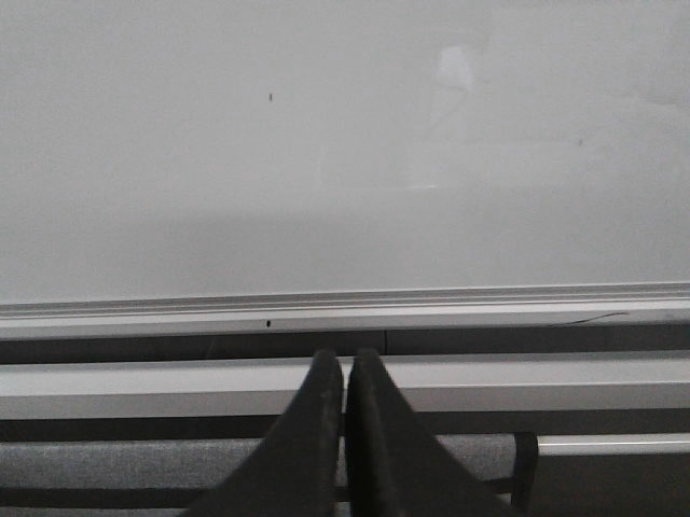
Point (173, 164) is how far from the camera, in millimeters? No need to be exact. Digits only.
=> 231
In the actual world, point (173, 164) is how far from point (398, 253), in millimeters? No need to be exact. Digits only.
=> 108
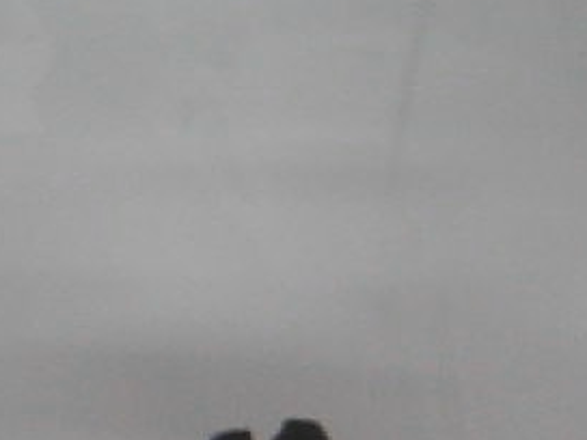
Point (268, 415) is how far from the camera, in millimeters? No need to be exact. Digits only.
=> 269
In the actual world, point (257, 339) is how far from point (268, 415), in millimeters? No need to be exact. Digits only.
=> 20
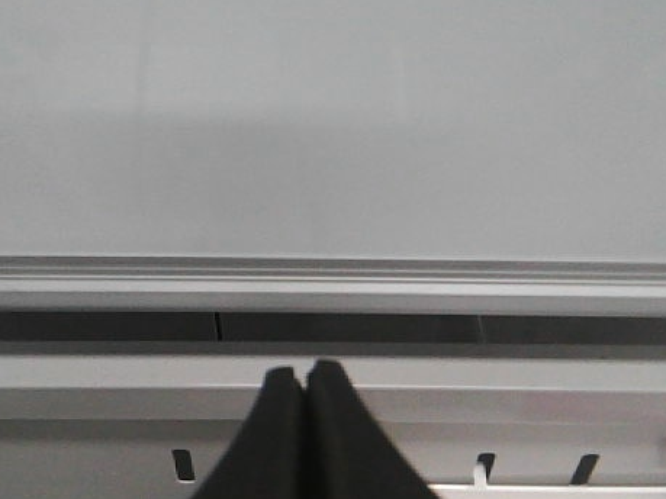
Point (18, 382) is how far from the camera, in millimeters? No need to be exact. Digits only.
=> 260
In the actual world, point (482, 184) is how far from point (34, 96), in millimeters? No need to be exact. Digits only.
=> 152
